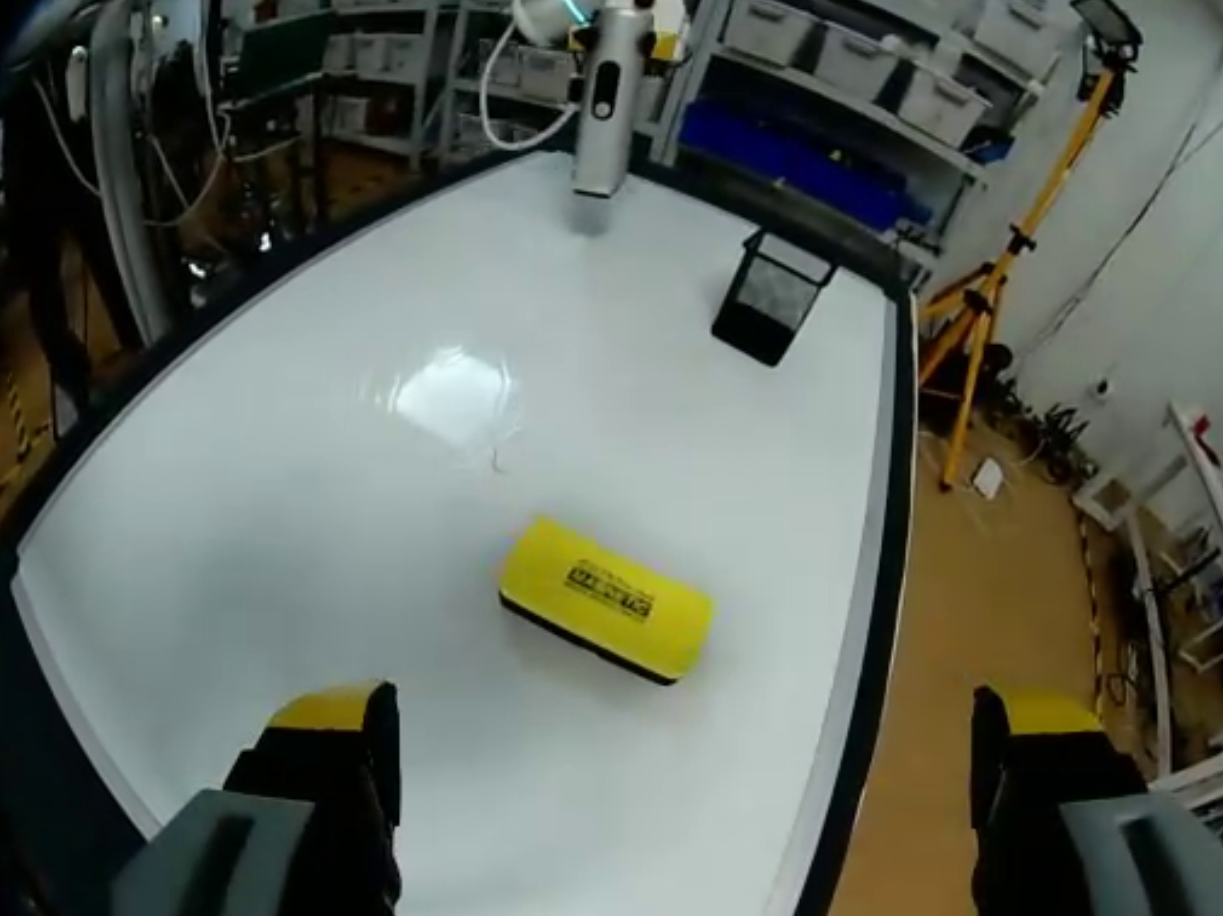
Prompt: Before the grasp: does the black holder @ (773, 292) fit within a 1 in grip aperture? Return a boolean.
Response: false

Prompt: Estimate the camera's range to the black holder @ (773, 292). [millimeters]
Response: 421 mm, roughly.

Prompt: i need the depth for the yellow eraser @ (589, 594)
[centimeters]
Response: Depth: 25.2 cm.

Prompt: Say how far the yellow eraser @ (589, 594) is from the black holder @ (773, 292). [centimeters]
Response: Just about 30.3 cm.

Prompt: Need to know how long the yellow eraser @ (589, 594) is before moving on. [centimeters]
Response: Around 10.9 cm long.

